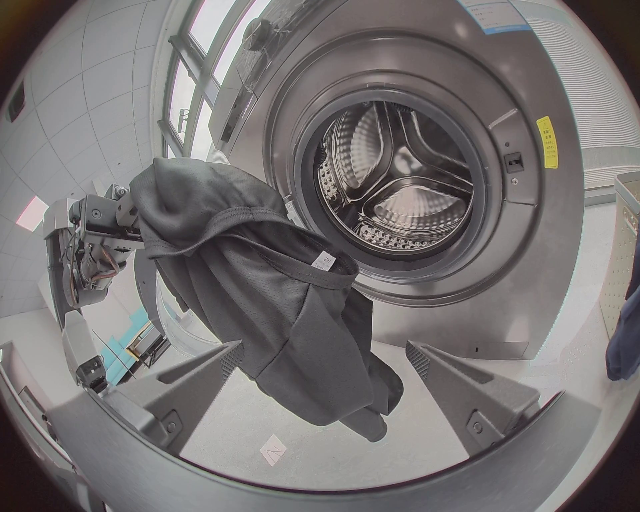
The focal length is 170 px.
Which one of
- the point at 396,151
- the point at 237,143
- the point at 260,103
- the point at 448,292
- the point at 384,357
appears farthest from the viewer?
the point at 384,357

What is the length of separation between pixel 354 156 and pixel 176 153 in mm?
2996

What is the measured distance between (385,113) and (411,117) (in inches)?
2.75

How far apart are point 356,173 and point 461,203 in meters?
0.340

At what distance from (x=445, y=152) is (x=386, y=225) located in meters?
0.303

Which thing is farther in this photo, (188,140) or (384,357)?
(188,140)

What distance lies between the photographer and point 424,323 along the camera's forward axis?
0.346m

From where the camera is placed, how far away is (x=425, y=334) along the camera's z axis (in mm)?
364

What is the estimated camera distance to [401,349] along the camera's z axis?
466 mm

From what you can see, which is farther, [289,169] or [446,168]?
[446,168]

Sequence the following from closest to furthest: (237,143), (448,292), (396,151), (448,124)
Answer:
(448,124) → (448,292) → (237,143) → (396,151)

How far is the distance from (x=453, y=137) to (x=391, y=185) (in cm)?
36.7

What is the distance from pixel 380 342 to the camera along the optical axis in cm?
52.5

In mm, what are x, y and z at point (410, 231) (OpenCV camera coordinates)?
(302, -84, 538)

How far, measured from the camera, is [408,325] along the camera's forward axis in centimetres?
38.7

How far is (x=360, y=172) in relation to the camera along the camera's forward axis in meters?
0.529

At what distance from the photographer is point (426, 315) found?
0.329 m

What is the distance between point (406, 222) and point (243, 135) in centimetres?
52.9

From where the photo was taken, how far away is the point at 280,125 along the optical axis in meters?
0.249

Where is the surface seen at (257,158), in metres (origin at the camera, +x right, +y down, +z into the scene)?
(-0.129, -0.203, 0.318)

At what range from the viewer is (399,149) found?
396mm

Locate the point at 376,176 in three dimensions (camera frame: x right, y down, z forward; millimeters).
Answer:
(174, -245, 492)

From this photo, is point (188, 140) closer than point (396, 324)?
No
